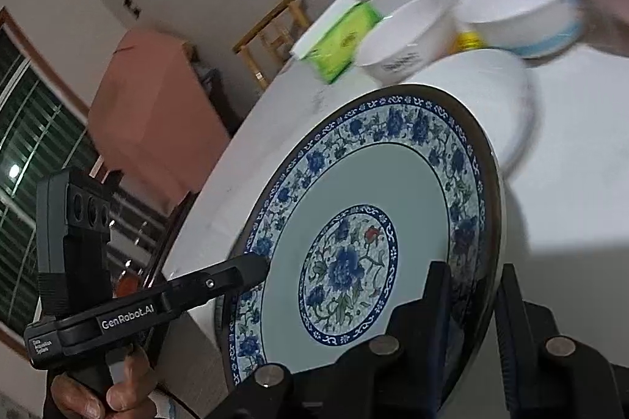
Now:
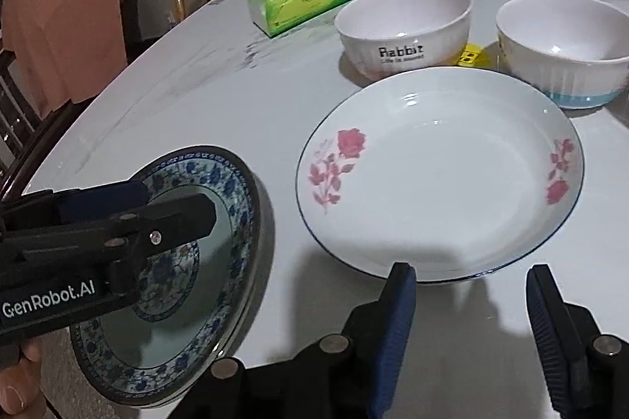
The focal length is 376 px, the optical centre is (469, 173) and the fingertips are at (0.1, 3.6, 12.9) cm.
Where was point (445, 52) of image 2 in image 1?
[439, 46]
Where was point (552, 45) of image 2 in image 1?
[507, 10]
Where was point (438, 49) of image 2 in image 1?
[432, 47]
